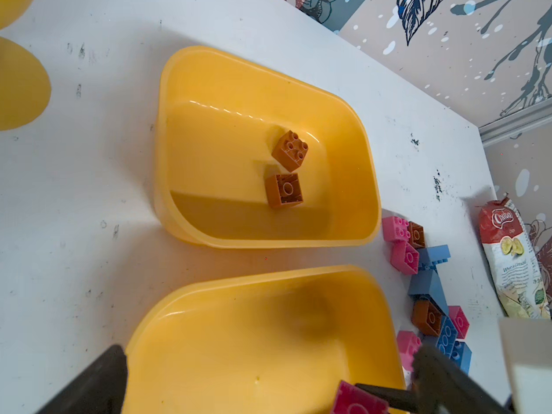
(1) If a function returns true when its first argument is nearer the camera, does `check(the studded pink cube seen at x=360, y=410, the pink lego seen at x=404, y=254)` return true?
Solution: Yes
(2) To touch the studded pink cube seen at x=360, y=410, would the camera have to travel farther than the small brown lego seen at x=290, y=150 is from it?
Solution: No
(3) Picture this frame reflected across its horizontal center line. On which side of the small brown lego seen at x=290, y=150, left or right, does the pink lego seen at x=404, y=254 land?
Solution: Right
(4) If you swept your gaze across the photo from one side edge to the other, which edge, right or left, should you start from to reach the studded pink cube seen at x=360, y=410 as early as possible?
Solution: Right
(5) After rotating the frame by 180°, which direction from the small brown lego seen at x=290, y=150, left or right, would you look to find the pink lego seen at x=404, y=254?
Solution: Left
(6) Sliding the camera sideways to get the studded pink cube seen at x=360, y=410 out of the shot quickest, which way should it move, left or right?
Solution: Left
